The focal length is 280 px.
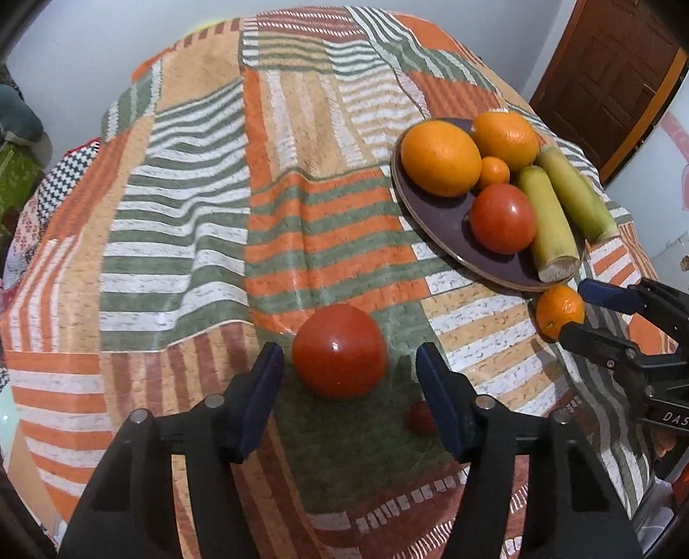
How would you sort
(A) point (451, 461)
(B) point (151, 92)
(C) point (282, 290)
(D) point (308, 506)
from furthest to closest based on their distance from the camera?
1. (B) point (151, 92)
2. (C) point (282, 290)
3. (A) point (451, 461)
4. (D) point (308, 506)

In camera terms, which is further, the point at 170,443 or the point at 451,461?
the point at 451,461

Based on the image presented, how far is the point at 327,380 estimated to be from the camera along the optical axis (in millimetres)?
114

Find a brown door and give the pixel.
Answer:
(609, 74)

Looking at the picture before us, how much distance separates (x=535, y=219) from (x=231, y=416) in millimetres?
208

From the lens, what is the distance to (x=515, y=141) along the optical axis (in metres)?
0.180

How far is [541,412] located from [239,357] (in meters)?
0.179

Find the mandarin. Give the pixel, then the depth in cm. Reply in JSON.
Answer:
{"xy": [559, 311], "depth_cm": 13.4}

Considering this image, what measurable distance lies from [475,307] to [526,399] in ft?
0.228

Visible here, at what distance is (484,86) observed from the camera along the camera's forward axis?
0.316 metres

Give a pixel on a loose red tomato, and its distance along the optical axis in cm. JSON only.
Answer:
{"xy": [340, 350], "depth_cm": 11.7}

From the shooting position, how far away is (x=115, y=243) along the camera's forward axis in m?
0.139

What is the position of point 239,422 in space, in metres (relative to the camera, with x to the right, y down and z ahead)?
(-0.031, 0.042, 0.069)

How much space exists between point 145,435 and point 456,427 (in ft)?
0.291

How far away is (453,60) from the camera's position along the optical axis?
325 mm

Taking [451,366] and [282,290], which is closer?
[451,366]

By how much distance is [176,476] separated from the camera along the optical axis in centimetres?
10.3

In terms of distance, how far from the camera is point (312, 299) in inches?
6.42

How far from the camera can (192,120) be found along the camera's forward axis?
0.236 m

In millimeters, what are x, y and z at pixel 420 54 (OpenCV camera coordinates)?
(116, -354, 312)
